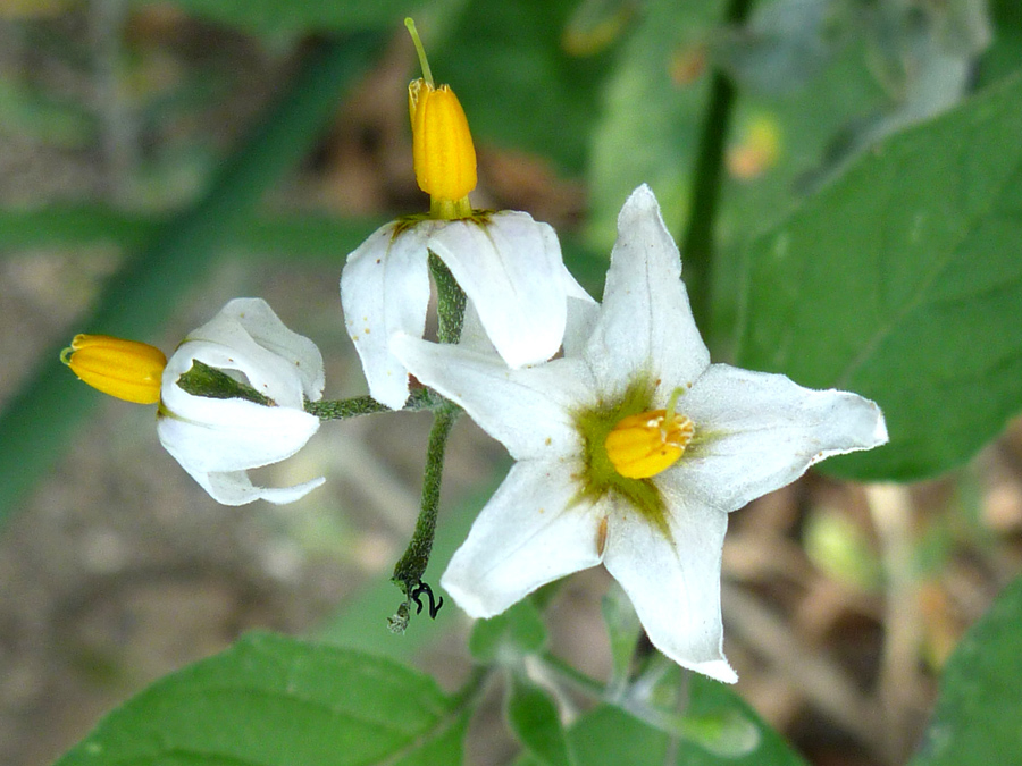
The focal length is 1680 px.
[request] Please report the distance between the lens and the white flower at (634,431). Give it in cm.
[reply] 5.6 centimetres
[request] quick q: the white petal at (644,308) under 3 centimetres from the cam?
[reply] no
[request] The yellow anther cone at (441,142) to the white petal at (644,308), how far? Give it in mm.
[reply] 9 millimetres
